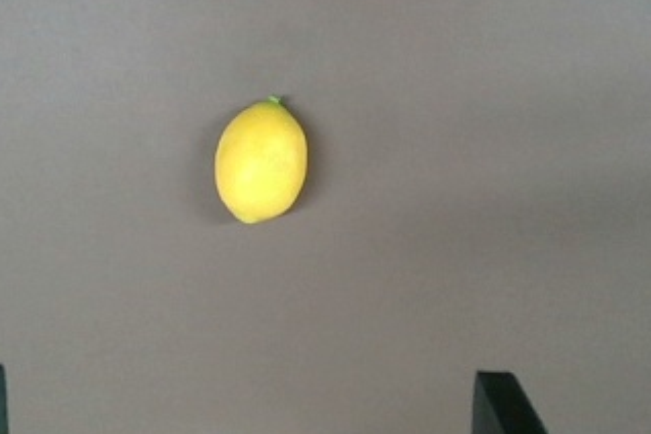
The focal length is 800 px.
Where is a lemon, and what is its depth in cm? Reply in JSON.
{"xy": [265, 144], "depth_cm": 55.6}
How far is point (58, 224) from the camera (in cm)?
61.6
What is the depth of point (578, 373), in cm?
62.1
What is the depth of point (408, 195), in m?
0.616
